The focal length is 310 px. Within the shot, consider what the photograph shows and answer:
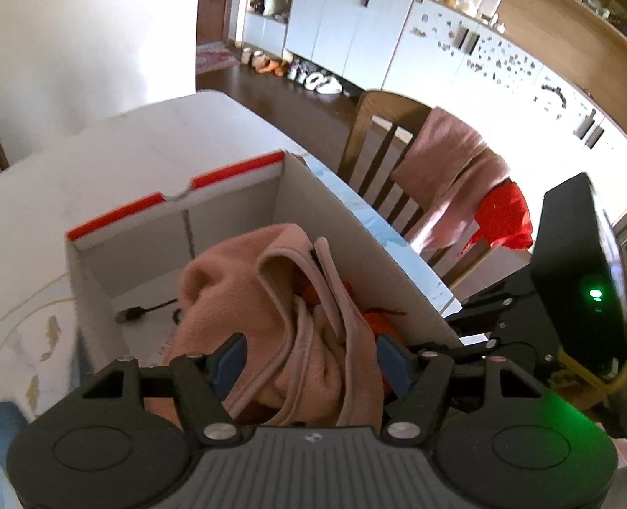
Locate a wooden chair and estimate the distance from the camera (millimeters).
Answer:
(381, 152), 724 millimeters

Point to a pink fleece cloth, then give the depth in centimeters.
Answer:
(249,304), 18.6 centimeters

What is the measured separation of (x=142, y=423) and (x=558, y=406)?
0.331 ft

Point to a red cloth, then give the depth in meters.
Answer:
(503, 212), 0.506 meters

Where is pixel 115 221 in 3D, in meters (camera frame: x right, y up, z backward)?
(-0.150, 0.026, -0.205)

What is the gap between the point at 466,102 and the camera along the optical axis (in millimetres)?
1489

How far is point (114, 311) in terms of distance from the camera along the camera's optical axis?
0.261 meters

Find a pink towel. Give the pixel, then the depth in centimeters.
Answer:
(454, 182), 58.7 centimeters

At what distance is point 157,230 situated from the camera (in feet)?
0.801

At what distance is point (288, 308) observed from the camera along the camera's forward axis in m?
0.184

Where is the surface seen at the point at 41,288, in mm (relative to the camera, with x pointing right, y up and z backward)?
(-302, -35, -251)

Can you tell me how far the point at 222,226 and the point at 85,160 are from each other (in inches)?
11.34

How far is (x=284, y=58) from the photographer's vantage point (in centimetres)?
228.0

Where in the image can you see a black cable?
(136, 314)

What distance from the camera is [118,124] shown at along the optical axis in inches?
16.74

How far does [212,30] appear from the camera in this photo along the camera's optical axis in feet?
7.605

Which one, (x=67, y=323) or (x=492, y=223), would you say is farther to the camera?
(x=492, y=223)

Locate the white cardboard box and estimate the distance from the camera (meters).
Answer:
[358,252], 0.251 meters

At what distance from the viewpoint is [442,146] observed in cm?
58.6

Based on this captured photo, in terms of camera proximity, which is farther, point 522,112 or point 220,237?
point 522,112

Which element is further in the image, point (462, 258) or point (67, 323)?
point (462, 258)
